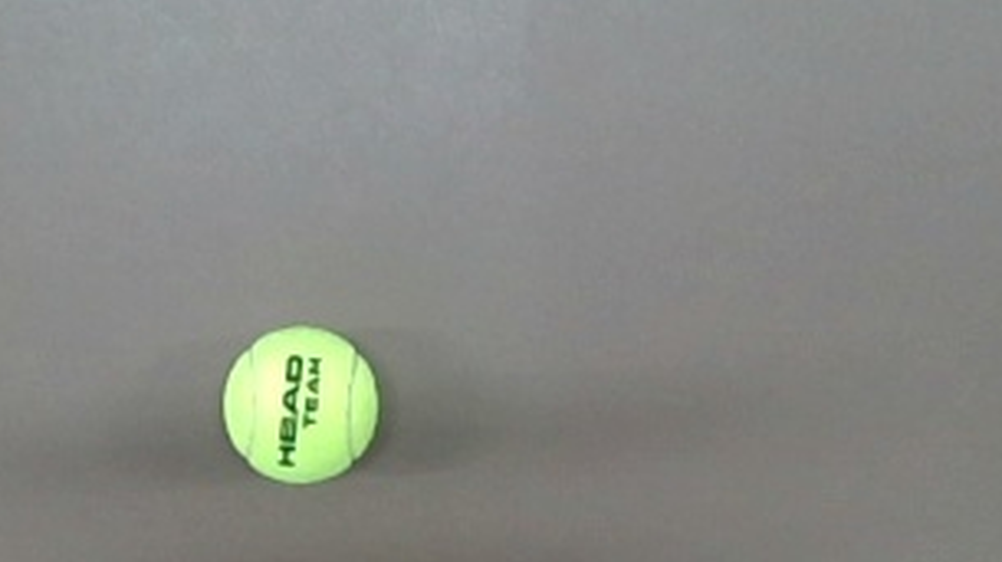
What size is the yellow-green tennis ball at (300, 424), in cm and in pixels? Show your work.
Real size: about 6.4 cm
Opposite edges: (300, 327), (300, 481)
Size in pixels = 481 - 327 = 154 px
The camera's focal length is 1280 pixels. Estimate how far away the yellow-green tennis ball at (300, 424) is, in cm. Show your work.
Distance from the camera = focal length * real size / size in pixels = 1280 * 6.4 / 154 = 53.2 cm
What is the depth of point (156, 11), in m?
0.550
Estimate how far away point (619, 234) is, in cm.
56.7
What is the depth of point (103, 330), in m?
0.576
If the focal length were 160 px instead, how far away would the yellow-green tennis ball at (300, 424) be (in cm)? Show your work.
Distance from the camera = focal length * real size / size in pixels = 160 * 6.4 / 154 = 6.6 cm
